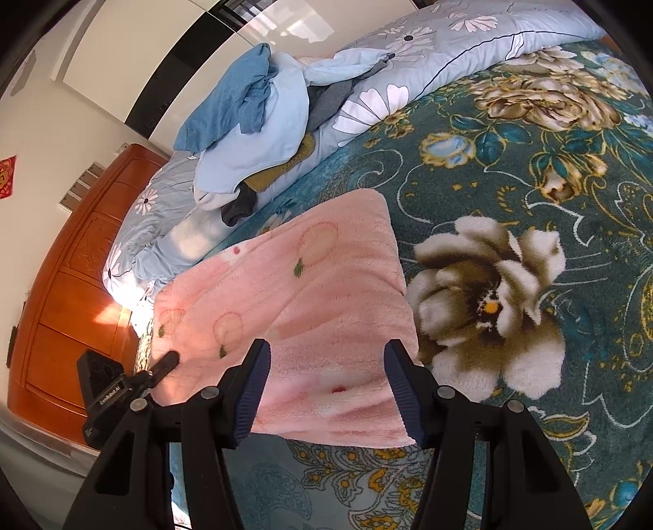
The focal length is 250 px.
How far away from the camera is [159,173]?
3.236 feet

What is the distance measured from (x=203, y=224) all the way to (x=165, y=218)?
40.7 centimetres

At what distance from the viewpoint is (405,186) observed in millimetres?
272

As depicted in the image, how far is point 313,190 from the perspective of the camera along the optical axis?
1.308 feet

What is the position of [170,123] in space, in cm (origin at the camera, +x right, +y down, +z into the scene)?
(-111.4, -113.1, 127.7)

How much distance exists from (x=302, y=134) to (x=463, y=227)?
0.294m

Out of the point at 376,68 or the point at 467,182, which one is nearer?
the point at 467,182

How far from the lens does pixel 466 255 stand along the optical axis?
0.625 feet

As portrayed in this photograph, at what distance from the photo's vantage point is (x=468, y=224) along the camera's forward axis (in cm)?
19.9

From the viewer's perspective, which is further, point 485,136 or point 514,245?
point 485,136

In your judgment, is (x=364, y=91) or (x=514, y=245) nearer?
(x=514, y=245)

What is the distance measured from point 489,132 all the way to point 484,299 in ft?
0.698

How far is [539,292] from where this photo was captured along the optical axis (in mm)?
136

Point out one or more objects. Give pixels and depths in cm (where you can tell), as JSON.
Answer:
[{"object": "wooden cabinet", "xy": [73, 306]}, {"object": "pink garment", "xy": [309, 297]}, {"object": "light floral duvet", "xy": [408, 82], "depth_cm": 29.9}]

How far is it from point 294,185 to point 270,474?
465 millimetres

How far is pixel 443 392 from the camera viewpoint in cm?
7.4

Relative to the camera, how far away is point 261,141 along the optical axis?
35.7cm

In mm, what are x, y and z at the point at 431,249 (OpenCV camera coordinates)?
(97, -29, 217)
